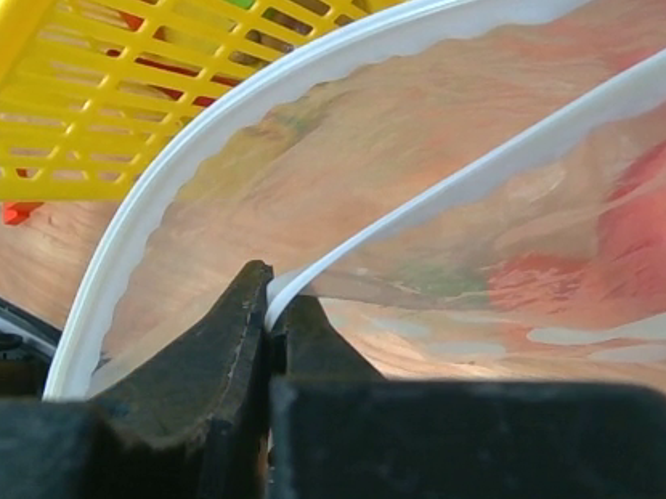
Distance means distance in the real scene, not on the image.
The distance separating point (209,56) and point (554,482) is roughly 12 in.
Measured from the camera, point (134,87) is 13 in away.
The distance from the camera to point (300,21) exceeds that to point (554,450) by 12 in.
